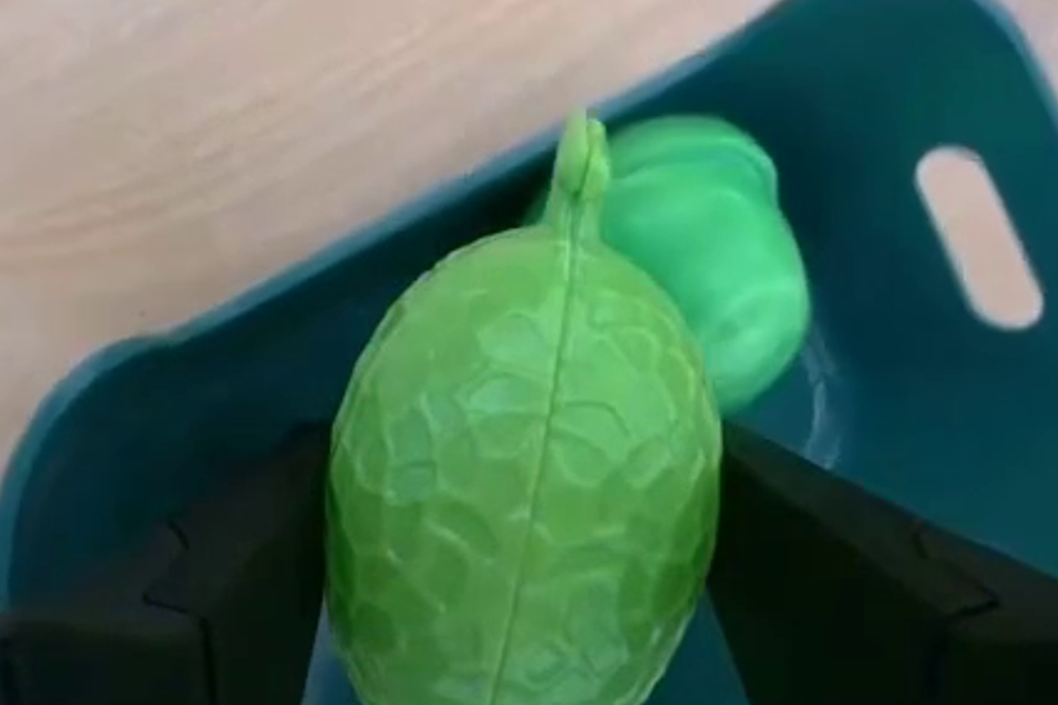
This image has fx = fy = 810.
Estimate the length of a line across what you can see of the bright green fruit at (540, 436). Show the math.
True size ≈ 4.1 cm
Edges: (336, 436), (718, 436)
Size in the image = 718 - 336 = 382 px
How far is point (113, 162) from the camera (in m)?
0.14
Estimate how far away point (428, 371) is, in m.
0.08
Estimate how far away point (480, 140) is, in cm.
15.4
